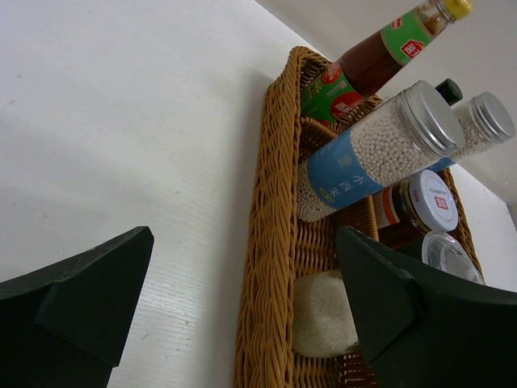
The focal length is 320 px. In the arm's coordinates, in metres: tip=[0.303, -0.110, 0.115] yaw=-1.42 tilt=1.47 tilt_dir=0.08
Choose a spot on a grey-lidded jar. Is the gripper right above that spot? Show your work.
Grey-lidded jar: at (414, 131)
Spot straight below the gripper: (163, 286)
Gap right in the picture ≈ 0.106 m
Gap up in the picture ≈ 0.087 m
Picture right, in the arm's axes = (cos(yaw), sin(yaw)) = (cos(-1.42), sin(-1.42)) = (0.150, -0.989)
Picture up, in the arm's axes = (-sin(yaw), cos(yaw)) = (0.989, 0.150)
Move = gap right × picture right + gap up × picture up = 0.106 × (0.150, -0.989) + 0.087 × (0.989, 0.150) = (0.102, -0.092) m
Target = tip + move = (0.303, -0.110) + (0.102, -0.092) = (0.405, -0.202) m
Length of the move = √(0.102² + (-0.092)²) = 0.137 m
Lined up (within 0.02 m)? 0.137 ≥ 0.02, so no
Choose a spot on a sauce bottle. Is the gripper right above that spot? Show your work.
Sauce bottle: at (370, 64)
Spot straight below the gripper: (163, 286)
Gap right in the picture ≈ 0.125 m
Gap up in the picture ≈ 0.204 m
Picture right, in the arm's axes = (cos(yaw), sin(yaw)) = (cos(-1.42), sin(-1.42)) = (0.150, -0.989)
Picture up, in the arm's axes = (-sin(yaw), cos(yaw)) = (0.989, 0.150)
Move = gap right × picture right + gap up × picture up = 0.125 × (0.150, -0.989) + 0.204 × (0.989, 0.150) = (0.221, -0.093) m
Target = tip + move = (0.303, -0.110) + (0.221, -0.093) = (0.524, -0.203) m
Length of the move = √(0.221² + (-0.093)²) = 0.240 m
Lined up (within 0.02 m)? 0.240 ≥ 0.02, so no
